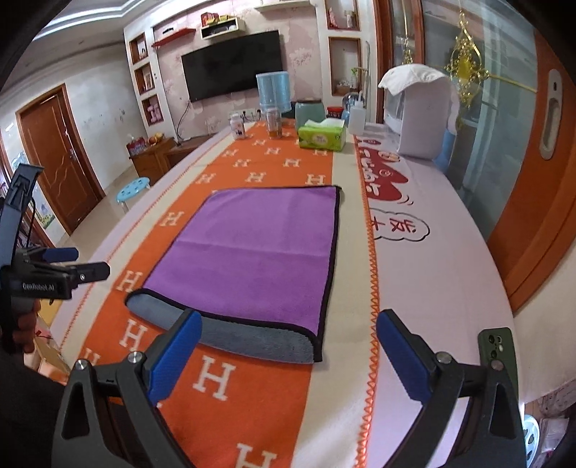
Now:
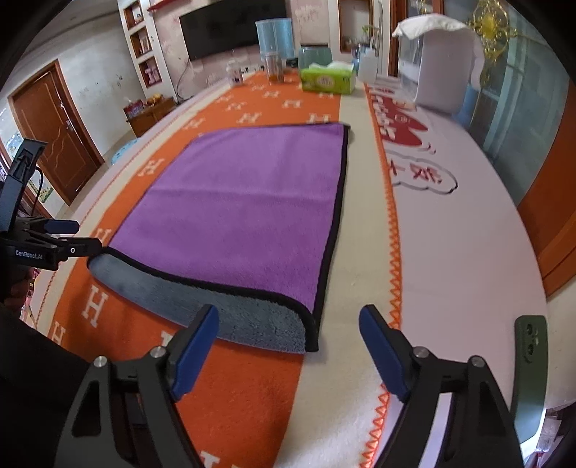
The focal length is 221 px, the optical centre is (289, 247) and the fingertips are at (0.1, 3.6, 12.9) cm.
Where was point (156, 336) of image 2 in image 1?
[198, 360]
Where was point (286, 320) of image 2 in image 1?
[300, 341]
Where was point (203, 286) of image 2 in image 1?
[237, 321]
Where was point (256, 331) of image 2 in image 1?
[279, 350]
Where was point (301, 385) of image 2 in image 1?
[311, 385]
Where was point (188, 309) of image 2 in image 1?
[228, 337]
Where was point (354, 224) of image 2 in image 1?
[344, 273]
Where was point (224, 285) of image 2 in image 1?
[254, 320]
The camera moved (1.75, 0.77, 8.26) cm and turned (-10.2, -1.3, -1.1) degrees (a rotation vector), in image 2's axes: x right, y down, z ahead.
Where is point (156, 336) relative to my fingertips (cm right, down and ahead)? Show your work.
Match in image 1: (198, 360)
Lens distortion: too large to triangulate
Estimated depth ≈ 16.8 cm
Right of the camera ≈ -12.5 cm
Down from the camera ≈ 8.4 cm
Offset = (right, down, depth) - fingertips = (-12.5, 8.4, 16.8) - (0.1, 3.6, 12.9) = (-12.6, 4.8, 3.9) cm
Is that point where the fingertips would close? no
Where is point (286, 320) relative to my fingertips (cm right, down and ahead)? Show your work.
Match in image 1: (300, 341)
Lens distortion: too large to triangulate
Estimated depth ≈ 15.4 cm
Right of the camera ≈ -0.2 cm
Down from the camera ≈ 5.3 cm
Offset = (right, down, depth) - fingertips = (-0.2, 5.3, 15.4) - (0.1, 3.6, 12.9) = (-0.3, 1.7, 2.5) cm
Is that point where the fingertips would close? no
